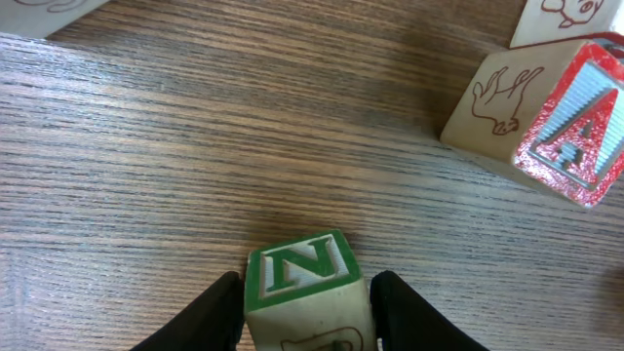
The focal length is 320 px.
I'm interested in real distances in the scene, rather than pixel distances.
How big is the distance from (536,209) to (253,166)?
0.10 m

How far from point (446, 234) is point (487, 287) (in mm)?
30

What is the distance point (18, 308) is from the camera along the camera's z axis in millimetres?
97

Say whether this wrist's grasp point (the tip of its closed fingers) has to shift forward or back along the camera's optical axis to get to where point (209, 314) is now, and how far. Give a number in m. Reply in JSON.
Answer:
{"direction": "back", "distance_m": 0.028}

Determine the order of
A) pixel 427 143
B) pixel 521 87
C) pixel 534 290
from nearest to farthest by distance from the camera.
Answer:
1. pixel 521 87
2. pixel 427 143
3. pixel 534 290

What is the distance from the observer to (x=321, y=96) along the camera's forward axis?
0.09 m

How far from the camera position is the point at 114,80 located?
8.4 cm

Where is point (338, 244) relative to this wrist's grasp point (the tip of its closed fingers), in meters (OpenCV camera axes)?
(0.008, -0.014, -0.004)

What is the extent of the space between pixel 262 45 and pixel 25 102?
2.53 inches

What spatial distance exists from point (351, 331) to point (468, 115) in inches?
2.62

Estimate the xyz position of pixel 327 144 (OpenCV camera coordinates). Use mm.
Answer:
(4, -10, 96)

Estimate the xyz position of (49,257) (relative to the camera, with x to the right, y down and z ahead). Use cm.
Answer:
(-7.9, 2.4, 9.4)

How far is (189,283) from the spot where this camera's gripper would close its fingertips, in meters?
0.04

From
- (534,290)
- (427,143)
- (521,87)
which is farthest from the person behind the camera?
(534,290)

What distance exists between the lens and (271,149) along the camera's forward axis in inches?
3.71

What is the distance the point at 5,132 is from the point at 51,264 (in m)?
0.04

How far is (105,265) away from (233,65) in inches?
2.84

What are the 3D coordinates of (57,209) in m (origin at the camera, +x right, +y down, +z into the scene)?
(-0.074, 0.009, 0.090)

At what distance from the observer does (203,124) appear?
0.295ft

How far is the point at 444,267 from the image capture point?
0.371 feet

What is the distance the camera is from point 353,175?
10.0cm

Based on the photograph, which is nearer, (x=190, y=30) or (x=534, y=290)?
(x=190, y=30)

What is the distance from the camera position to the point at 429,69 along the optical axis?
9.5 centimetres

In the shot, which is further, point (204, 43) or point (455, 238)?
point (455, 238)

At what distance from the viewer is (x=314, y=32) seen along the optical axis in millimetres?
88

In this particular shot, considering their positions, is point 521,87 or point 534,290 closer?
point 521,87

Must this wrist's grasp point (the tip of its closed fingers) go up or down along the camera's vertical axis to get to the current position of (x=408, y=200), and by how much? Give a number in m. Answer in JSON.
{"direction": "up", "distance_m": 0.026}
